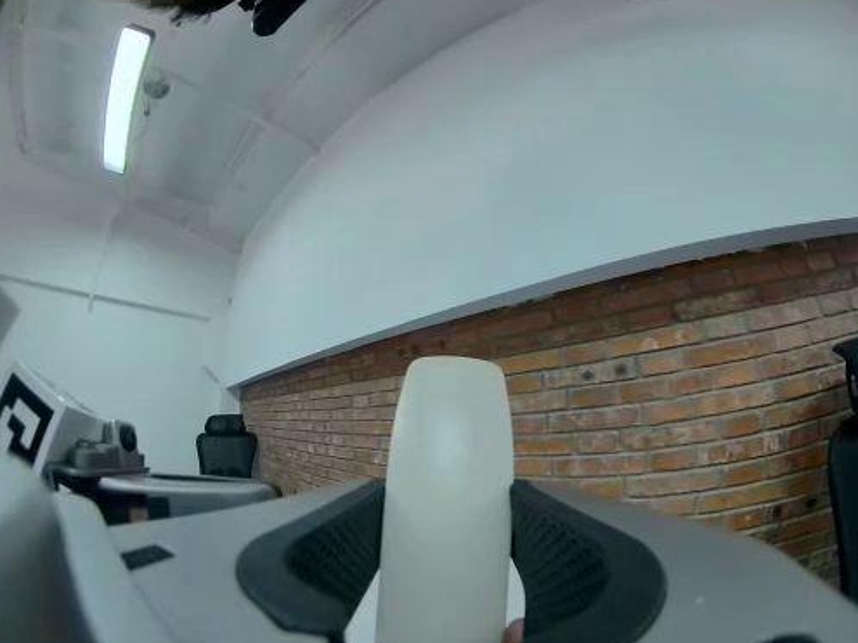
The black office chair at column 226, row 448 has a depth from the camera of 160.2 cm.
